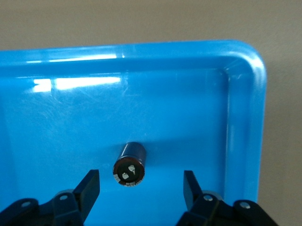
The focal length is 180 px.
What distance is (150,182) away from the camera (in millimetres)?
220

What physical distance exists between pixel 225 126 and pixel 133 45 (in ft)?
0.435

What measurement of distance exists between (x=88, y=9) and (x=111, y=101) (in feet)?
0.315

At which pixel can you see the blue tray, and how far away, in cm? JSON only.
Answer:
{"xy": [188, 94], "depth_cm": 20.0}

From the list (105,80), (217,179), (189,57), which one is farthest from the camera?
(217,179)

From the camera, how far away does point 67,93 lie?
0.658 ft

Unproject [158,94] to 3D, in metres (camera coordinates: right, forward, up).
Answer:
(0.006, 0.200, 0.023)

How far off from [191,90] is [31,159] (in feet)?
0.668

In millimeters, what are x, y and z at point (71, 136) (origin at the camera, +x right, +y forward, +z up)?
(-93, 210, -25)

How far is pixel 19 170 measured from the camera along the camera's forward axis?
0.717 ft

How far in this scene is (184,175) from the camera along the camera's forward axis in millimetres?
148

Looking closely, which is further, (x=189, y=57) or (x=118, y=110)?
(x=118, y=110)

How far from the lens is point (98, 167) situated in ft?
0.712

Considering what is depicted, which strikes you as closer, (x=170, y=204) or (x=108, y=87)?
(x=108, y=87)

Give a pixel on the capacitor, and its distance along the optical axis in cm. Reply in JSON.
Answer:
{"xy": [129, 164], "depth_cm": 16.4}

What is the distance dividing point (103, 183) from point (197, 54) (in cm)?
17.9

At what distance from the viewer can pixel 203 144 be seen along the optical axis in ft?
0.692

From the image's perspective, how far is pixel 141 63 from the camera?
18.1 centimetres

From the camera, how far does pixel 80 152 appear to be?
21.4 cm
